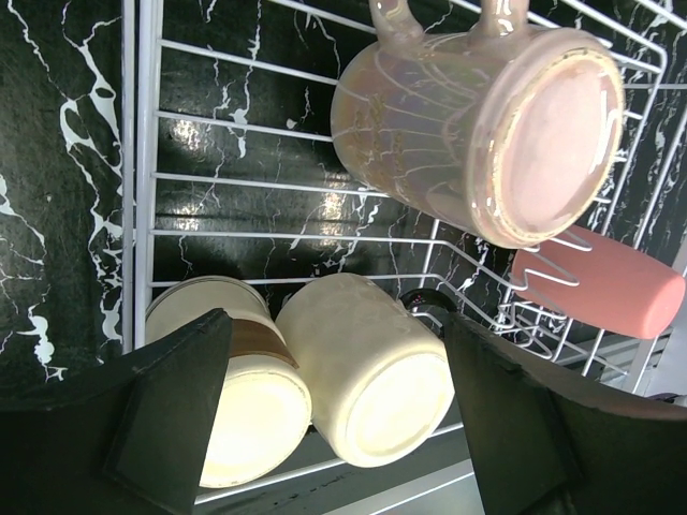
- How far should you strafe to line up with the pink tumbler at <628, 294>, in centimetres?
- 20.2 centimetres to the right
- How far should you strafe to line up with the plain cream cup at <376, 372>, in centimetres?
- 1.7 centimetres to the right
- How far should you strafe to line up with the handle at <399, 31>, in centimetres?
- 2.7 centimetres to the right
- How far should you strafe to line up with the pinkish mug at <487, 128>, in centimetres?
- 5.0 centimetres to the right
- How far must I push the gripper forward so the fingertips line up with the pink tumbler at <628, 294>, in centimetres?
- ~9.2 centimetres
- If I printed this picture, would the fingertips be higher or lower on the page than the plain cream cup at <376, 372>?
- higher
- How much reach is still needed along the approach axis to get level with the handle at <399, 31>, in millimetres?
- ~131 millimetres
